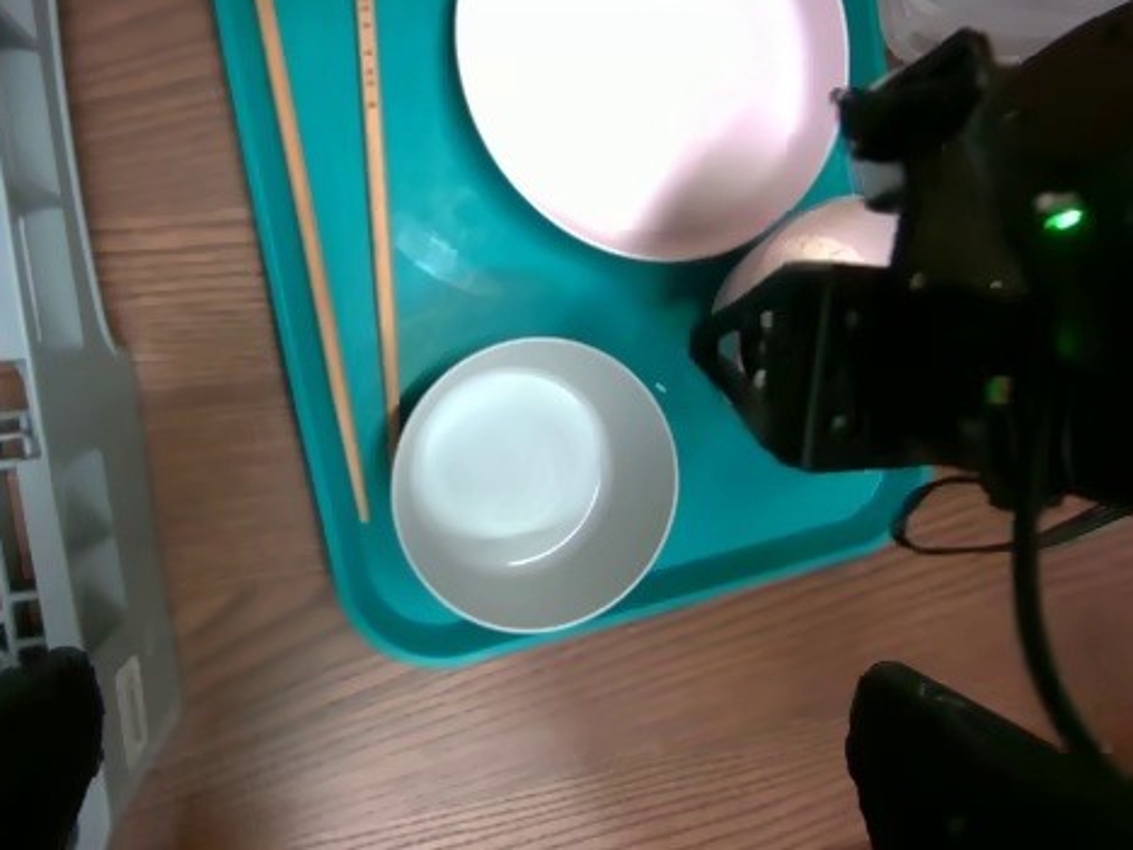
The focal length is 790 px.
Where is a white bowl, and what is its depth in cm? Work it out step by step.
Location: (533, 473)
Opposite edges: (535, 340), (535, 630)
Size in pixels = 630 - 340 = 290 px
Physical size ~ 12.2 cm
Depth = focal length * physical size / size in pixels = 790 * 12.2 / 290 = 33.2 cm
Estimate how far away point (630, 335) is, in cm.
37.1
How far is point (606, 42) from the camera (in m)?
0.354
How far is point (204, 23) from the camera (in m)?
0.324
